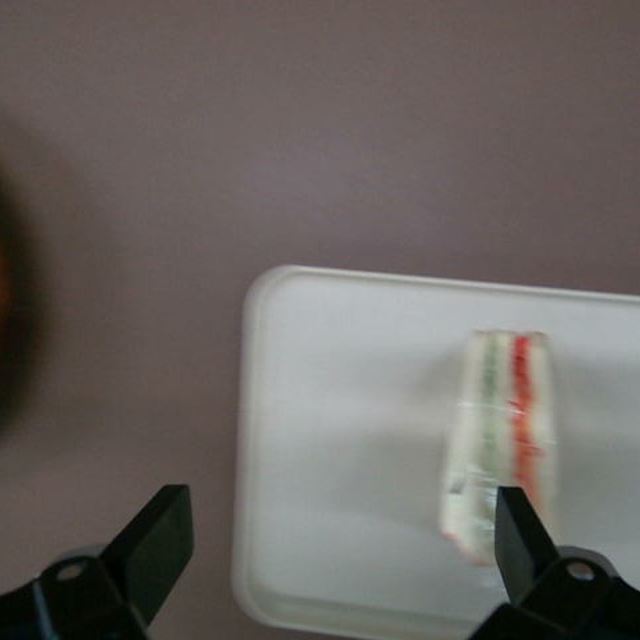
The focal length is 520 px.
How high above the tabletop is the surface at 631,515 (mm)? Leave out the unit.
0

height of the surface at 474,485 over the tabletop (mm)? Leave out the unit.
27

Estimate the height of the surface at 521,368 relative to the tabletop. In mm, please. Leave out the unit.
15

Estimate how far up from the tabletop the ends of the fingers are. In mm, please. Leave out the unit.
196

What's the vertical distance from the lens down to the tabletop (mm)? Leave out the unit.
350

